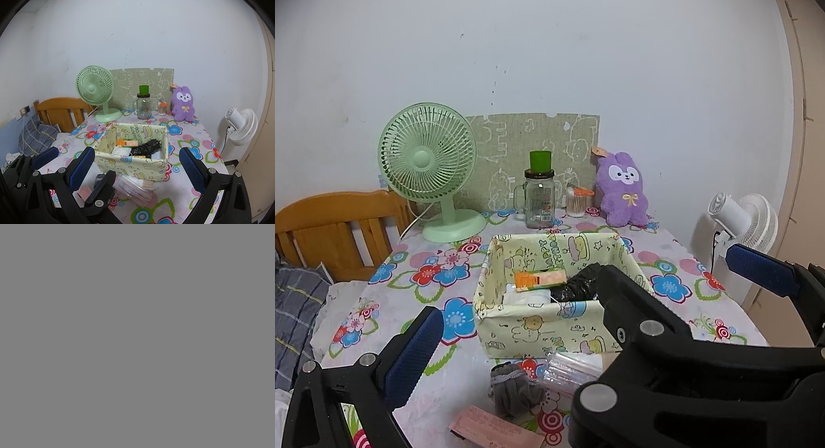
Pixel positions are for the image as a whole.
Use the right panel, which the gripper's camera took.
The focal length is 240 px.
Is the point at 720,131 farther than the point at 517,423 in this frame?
Yes

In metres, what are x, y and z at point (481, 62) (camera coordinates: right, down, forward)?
(-0.180, -0.442, 0.537)

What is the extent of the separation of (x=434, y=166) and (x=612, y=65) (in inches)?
21.87

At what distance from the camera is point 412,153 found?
401 millimetres

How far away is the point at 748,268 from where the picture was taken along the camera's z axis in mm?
113

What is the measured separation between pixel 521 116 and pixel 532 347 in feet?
1.89

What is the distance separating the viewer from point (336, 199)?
0.58 meters

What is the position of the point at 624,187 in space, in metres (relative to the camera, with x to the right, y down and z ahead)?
(0.195, -0.098, 0.612)

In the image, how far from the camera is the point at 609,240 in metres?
0.37

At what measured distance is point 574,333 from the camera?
0.24 meters

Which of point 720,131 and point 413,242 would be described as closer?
point 413,242

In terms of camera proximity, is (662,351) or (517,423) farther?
(517,423)

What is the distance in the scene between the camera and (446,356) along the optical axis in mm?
262

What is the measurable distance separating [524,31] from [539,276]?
0.64 m

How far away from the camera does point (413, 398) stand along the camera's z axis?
0.19 meters

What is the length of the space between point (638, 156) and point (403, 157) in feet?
2.11

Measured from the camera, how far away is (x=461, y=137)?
43.0 cm
